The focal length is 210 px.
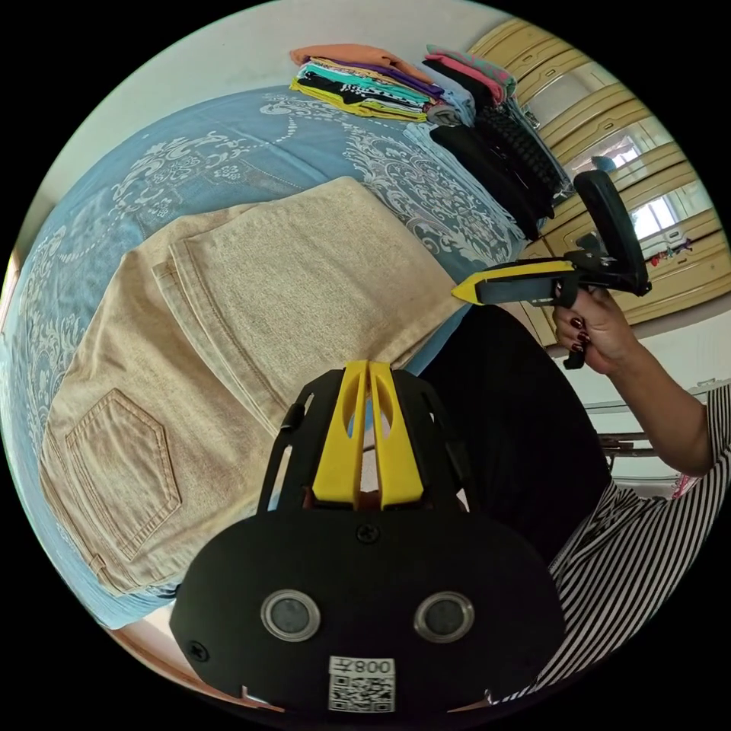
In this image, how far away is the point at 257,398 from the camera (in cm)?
22.3

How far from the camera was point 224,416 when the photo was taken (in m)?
0.210

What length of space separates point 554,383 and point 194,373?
0.529 metres

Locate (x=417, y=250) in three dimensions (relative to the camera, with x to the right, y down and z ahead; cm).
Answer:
(8.0, -20.5, 31.7)

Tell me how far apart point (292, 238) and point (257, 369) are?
0.625 ft

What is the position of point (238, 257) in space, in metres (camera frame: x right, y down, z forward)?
(-0.176, -0.155, 0.230)

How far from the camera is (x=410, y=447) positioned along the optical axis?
0.250ft

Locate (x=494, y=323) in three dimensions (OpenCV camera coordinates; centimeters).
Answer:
(24.2, -9.6, 36.5)

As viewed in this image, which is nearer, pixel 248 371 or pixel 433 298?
pixel 248 371

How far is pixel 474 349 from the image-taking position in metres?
0.365

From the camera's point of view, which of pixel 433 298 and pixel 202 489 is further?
pixel 433 298

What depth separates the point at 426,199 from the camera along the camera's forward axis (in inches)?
16.01

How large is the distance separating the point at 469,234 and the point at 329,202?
0.351 meters

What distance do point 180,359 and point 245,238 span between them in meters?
0.184

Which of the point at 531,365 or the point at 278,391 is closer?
the point at 278,391

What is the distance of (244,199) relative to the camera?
0.867 ft

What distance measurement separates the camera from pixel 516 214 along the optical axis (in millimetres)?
457

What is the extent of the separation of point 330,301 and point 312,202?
0.187m

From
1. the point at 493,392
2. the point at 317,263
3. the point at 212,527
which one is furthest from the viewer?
the point at 493,392

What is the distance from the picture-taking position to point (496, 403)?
1.022 feet

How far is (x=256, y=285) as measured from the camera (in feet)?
0.771

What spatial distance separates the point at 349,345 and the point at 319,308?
0.062 meters

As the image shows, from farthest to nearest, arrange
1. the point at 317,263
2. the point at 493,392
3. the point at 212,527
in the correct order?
the point at 493,392 > the point at 317,263 > the point at 212,527
